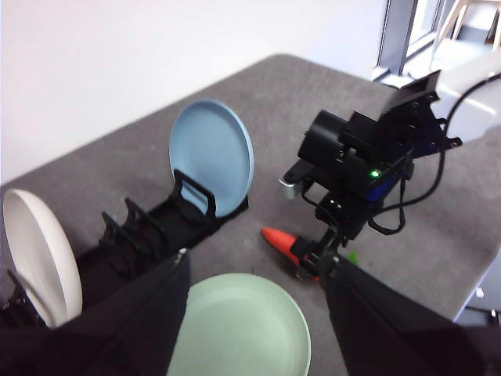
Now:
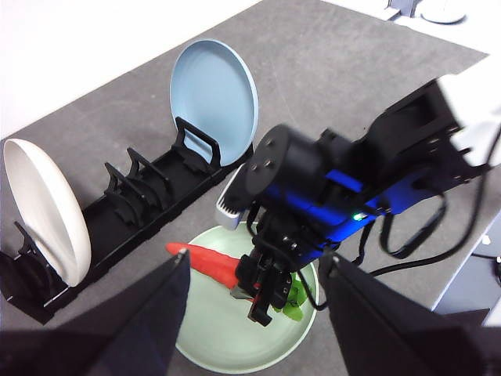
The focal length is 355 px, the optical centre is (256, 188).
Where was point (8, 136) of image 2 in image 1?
[8, 183]
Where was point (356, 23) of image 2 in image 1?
[346, 84]
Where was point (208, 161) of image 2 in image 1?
[204, 212]
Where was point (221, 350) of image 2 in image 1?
out of view
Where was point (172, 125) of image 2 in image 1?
[170, 176]
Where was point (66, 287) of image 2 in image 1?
hidden
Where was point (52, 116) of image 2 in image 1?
[52, 164]
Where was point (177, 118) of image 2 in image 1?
[175, 170]
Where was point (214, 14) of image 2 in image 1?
[214, 73]
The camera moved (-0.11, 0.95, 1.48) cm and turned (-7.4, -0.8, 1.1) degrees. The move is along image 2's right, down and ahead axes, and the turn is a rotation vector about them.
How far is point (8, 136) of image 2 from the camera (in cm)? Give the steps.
In image 1: (8, 183)
Lens distortion: small
Without the rotation = (8, 183) rotated by (7.4, 0.8, -1.1) degrees = (13, 142)
Parallax in y = 142 − 136 = 6 px, too small to triangulate
Depth ≈ 75.1 cm
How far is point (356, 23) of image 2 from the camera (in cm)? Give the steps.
In image 1: (346, 84)
Lens distortion: small
Without the rotation = (346, 84) rotated by (7.4, 0.8, -1.1) degrees = (353, 30)
Parallax in y = 30 − 23 = 7 px, too small to triangulate
Depth ≈ 88.5 cm
